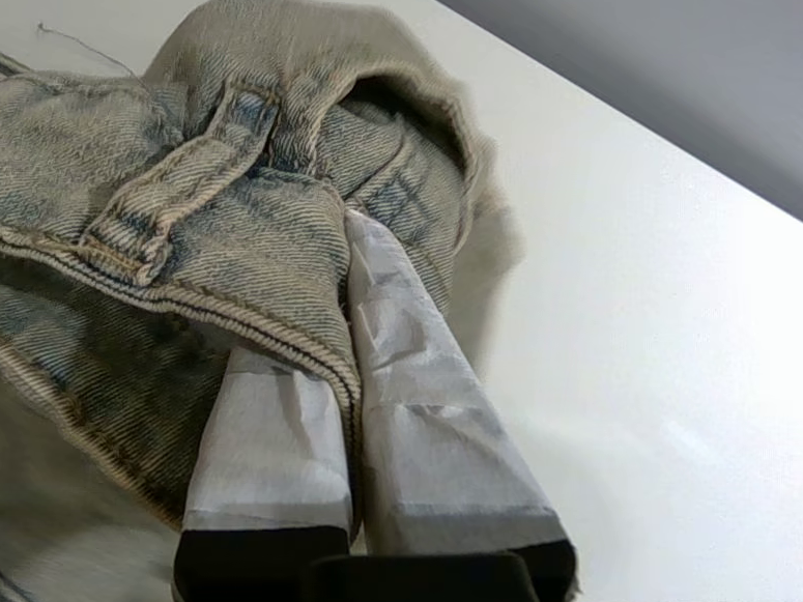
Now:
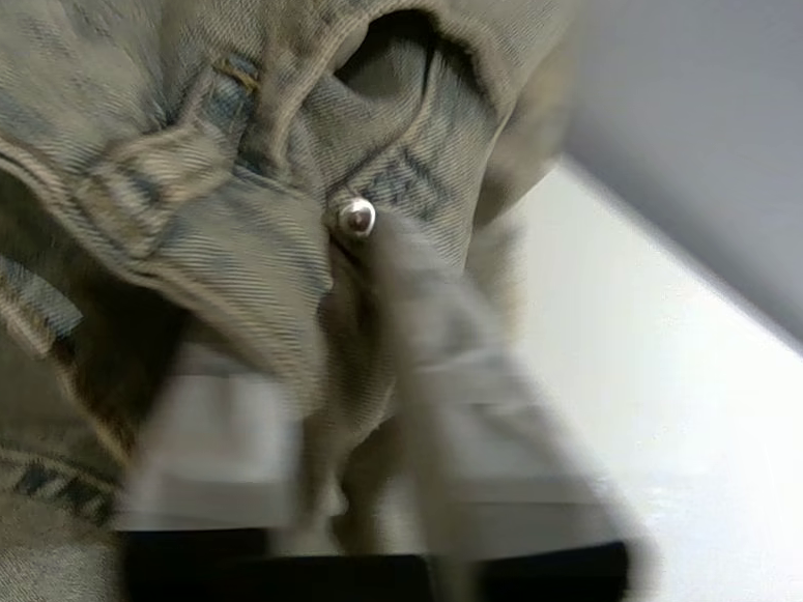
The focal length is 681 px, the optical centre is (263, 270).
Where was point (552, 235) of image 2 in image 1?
[506, 120]
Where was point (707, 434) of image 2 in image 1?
[703, 314]
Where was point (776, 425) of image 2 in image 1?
[790, 307]
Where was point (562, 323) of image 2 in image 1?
[523, 203]
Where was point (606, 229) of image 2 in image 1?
[567, 113]
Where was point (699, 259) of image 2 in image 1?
[684, 142]
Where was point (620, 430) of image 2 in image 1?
[598, 307]
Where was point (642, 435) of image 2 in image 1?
[625, 313]
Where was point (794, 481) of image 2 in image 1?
out of view
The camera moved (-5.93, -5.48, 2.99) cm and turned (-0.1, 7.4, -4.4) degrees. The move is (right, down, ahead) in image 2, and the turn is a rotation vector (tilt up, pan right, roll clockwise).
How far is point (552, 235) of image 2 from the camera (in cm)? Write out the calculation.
Match in image 1: (506, 120)
Lens distortion: small
Without the rotation = (506, 120) rotated by (0.1, -7.4, 4.4) degrees = (421, 139)
Parallax in x = 421 - 552 = -131 px
Pixels from centre = 421 - 263 = 158 px
Depth = (focal length * move right - pixels from centre * move ahead) / parallax = (681 * (-5.93) - 158 * 2.99) / (-131) = (-4038.33 - 472.42) / (-131) = -4510.75 / (-131) = 34.4 cm
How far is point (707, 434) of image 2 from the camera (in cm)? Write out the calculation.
Match in image 1: (703, 314)
Lens distortion: small
Without the rotation = (703, 314) rotated by (0.1, -7.4, 4.4) degrees = (583, 338)
Parallax in x = 583 - 707 = -124 px
Pixels from centre = 583 - 263 = 320 px
Depth = (focal length * move right - pixels from centre * move ahead) / parallax = (681 * (-5.93) - 320 * 2.99) / (-124) = (-4038.33 - 956.8) / (-124) = -4995.13 / (-124) = 40.3 cm
